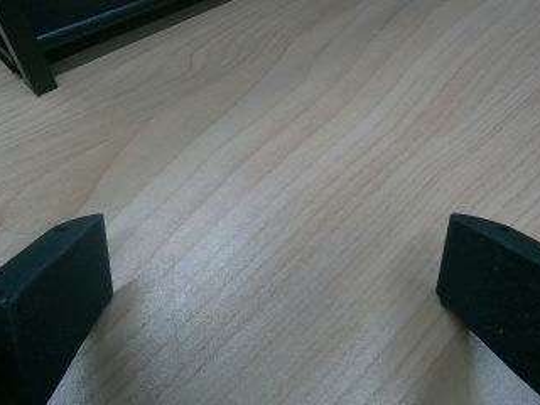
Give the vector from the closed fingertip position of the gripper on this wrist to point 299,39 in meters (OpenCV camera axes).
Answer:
(0.009, -0.065, 0.018)

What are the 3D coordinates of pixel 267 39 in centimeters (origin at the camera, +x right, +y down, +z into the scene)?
(-0.1, -5.8, 13.0)

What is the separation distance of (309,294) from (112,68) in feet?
0.313

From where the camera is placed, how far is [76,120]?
9.9 cm

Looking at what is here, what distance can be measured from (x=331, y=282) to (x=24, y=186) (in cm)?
7.6

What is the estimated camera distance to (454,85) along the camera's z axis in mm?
118

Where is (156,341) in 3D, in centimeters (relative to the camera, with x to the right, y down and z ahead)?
(-2.1, 2.5, 6.5)

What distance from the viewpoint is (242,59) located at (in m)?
0.121

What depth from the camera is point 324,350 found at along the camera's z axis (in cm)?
6.7

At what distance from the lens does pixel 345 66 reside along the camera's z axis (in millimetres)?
121

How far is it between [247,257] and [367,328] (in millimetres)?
27

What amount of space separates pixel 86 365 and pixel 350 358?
0.045 m

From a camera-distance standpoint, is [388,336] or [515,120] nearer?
[388,336]

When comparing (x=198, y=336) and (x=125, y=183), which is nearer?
(x=198, y=336)

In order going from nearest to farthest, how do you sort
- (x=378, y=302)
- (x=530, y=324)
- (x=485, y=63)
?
(x=530, y=324) < (x=378, y=302) < (x=485, y=63)

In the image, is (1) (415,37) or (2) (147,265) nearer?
(2) (147,265)

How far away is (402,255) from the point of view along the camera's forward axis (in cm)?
8.0

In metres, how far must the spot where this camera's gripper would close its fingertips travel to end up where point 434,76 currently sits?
0.069

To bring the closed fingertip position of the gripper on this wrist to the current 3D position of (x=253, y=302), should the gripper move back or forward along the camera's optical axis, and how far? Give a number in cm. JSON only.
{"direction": "back", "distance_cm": 4.2}

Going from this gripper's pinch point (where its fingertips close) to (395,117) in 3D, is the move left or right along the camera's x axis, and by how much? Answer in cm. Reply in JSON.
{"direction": "right", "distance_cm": 3.4}

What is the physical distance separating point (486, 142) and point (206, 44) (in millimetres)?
92

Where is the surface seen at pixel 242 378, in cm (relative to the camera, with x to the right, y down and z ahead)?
(-0.5, 3.0, 6.2)

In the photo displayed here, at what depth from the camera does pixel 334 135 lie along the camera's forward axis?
10.1cm

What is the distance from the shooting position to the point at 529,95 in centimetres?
11.7

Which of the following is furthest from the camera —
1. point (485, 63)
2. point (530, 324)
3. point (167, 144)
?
point (485, 63)

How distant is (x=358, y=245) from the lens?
81 millimetres

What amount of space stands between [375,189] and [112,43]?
0.335 ft
